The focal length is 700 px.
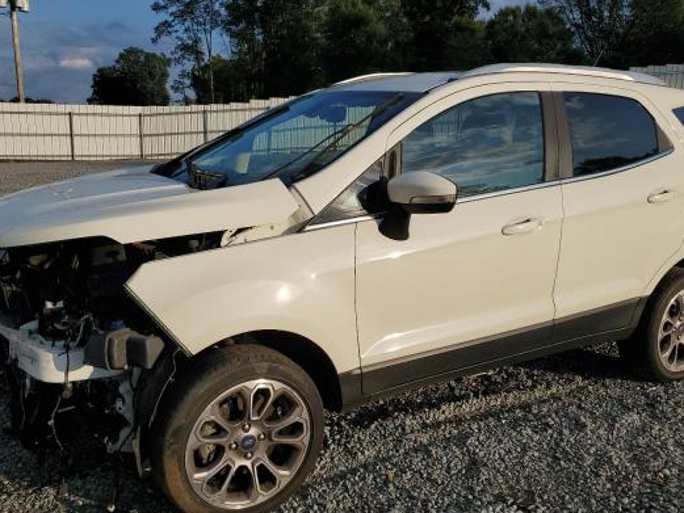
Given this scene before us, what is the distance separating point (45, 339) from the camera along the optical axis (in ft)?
9.43

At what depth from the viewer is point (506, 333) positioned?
3639 mm

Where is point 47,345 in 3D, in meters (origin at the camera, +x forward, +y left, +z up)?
(2.80, 1.18, -0.36)

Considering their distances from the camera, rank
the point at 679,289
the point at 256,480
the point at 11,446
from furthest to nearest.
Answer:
the point at 679,289
the point at 11,446
the point at 256,480

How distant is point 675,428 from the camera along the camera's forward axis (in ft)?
12.6

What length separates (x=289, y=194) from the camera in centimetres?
303

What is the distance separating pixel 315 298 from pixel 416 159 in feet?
2.92

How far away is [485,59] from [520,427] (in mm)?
43979

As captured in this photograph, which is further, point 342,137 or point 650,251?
point 650,251

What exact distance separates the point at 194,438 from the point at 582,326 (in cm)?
229

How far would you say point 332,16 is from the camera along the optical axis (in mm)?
47305

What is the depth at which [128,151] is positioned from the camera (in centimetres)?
2838

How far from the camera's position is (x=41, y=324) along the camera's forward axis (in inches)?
115

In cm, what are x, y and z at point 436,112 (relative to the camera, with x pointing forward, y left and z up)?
(343, -46, 70)

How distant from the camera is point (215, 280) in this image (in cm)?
280

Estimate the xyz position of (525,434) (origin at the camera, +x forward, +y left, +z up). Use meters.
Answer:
(3.76, -1.00, -0.97)

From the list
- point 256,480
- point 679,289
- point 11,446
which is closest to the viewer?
point 256,480

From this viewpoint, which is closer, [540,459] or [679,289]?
[540,459]

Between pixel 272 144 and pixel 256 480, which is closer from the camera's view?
pixel 256 480

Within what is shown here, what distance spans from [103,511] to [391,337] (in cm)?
150

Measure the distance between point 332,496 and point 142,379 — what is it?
103 cm

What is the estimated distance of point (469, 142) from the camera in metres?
3.58

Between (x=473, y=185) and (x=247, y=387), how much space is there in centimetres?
152
